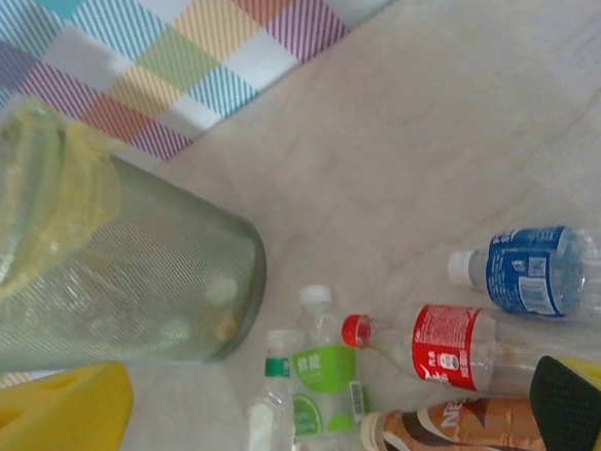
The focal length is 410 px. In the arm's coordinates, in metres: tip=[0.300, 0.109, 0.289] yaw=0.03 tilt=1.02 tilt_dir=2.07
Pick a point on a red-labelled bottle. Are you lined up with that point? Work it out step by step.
Red-labelled bottle: pixel (474, 349)
Spot straight below the gripper: (554, 393)
Offset right in the picture ≈ -0.035 m
Offset up in the picture ≈ 0.028 m
Picture right, in the arm's axes = (cos(yaw), sin(yaw)) = (cos(0.03), sin(0.03)) = (1.000, 0.030)
Picture up, in the arm's axes = (-sin(yaw), cos(yaw)) = (-0.030, 1.000)
Move = offset right × picture right + offset up × picture up = -0.035 × (1.000, 0.030) + 0.028 × (-0.030, 1.000) = (-0.036, 0.027) m
Goal = tip + move = (0.300, 0.109) + (-0.036, 0.027) = (0.264, 0.136) m
Distance to move = √((-0.036)² + 0.027²) = 0.045 m
Lined up (within 0.02 m)? 0.045 ≥ 0.02, so no
